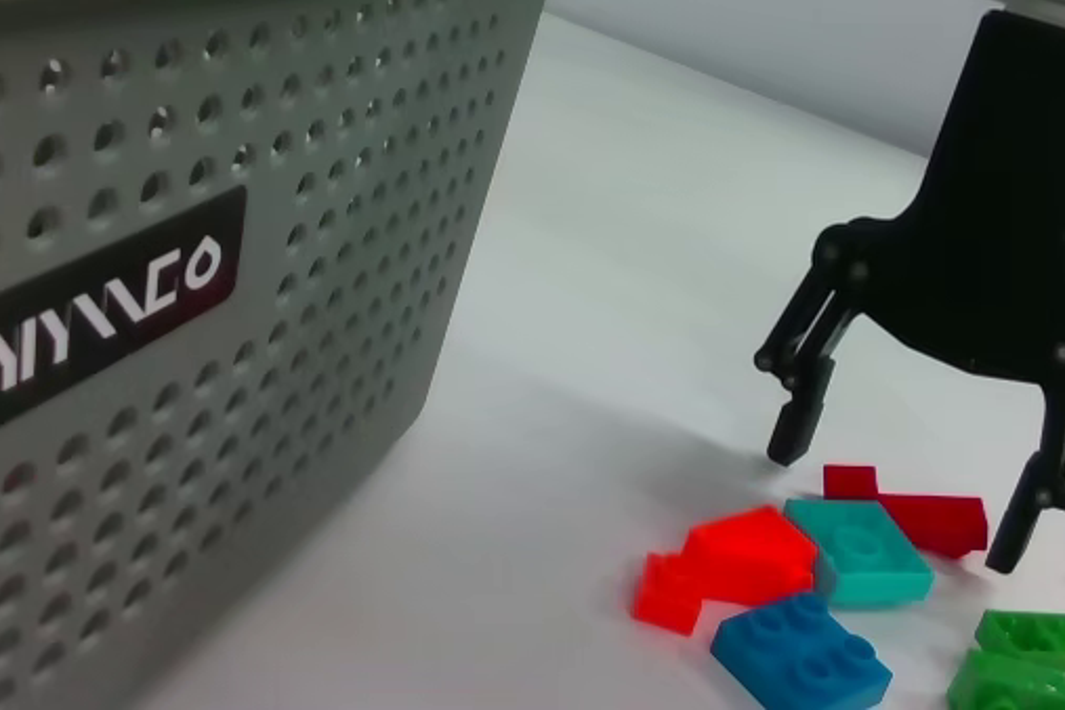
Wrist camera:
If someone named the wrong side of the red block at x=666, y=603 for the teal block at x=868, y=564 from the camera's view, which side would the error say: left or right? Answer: left
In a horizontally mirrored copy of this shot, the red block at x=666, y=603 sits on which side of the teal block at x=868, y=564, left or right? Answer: right
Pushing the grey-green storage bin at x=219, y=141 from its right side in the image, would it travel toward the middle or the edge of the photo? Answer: the edge
